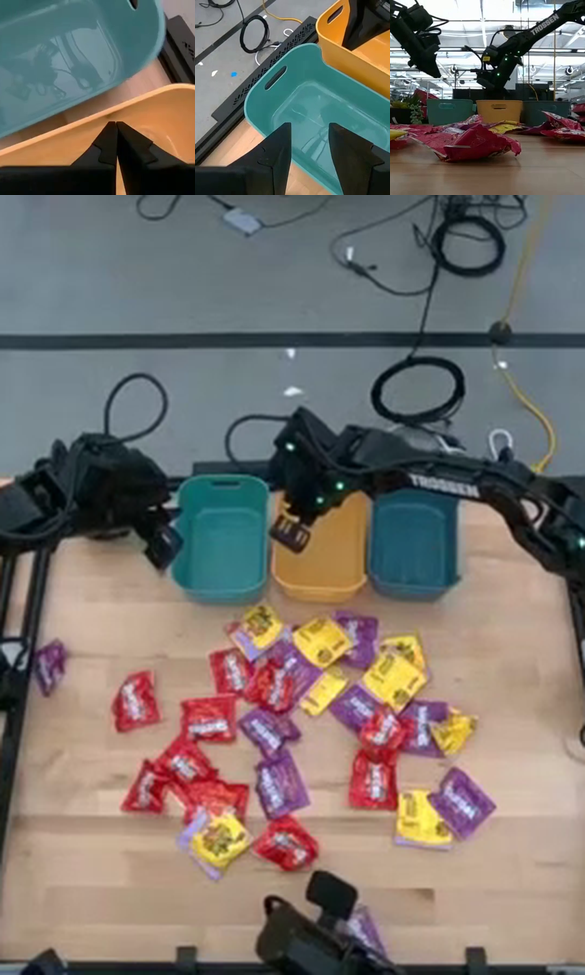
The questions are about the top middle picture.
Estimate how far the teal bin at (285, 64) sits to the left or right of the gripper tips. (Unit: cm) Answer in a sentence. Measured left/right from the fingertips, the teal bin at (285, 64) sits 2.9 centimeters to the left.
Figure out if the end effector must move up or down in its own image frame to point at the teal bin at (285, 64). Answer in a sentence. In the camera picture, the vertical way to aim at the teal bin at (285, 64) is up.
